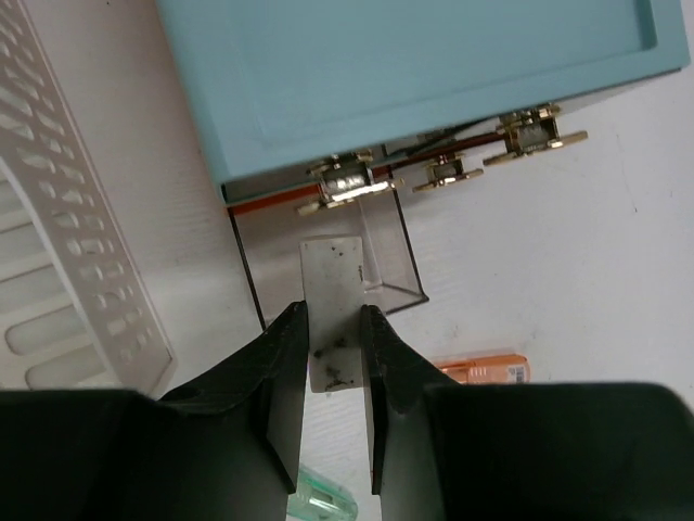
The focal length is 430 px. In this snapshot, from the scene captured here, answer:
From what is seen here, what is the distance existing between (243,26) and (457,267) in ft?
0.703

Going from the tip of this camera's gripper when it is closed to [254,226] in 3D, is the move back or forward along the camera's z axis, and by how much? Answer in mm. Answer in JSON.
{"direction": "forward", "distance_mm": 102}

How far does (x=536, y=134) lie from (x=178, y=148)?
186 millimetres

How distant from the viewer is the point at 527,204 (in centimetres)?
29.7

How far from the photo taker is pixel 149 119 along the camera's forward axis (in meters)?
0.234

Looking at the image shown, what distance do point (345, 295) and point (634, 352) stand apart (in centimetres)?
29.6

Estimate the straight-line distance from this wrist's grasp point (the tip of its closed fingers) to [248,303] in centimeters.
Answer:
11.7

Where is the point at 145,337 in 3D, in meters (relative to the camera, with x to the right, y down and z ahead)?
(-0.101, 0.035, 0.209)

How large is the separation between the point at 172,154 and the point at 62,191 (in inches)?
2.87

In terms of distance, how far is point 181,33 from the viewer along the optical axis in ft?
0.332

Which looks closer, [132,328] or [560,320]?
[132,328]

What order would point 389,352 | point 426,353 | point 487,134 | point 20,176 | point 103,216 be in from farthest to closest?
1. point 426,353
2. point 103,216
3. point 487,134
4. point 20,176
5. point 389,352

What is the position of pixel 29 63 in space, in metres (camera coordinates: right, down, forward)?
(-0.149, -0.094, 0.195)

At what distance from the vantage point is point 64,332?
0.227m

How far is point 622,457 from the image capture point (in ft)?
0.098

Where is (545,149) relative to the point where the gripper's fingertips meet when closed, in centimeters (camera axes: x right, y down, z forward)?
(8.0, -6.0, 0.9)

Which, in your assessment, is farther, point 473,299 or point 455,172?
point 473,299

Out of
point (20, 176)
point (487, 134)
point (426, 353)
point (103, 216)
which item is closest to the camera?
point (20, 176)

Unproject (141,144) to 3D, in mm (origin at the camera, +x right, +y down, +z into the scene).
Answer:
(-115, -67, 233)

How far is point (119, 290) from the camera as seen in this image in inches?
7.87

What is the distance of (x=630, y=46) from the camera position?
0.448ft

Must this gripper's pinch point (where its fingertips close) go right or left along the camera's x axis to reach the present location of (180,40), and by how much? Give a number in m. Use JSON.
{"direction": "left", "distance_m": 0.035}

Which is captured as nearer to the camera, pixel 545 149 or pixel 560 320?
pixel 545 149

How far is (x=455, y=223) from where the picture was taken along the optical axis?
284 millimetres

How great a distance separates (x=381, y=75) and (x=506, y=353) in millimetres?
238

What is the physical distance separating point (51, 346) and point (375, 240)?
0.630ft

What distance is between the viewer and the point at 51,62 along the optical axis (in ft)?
0.722
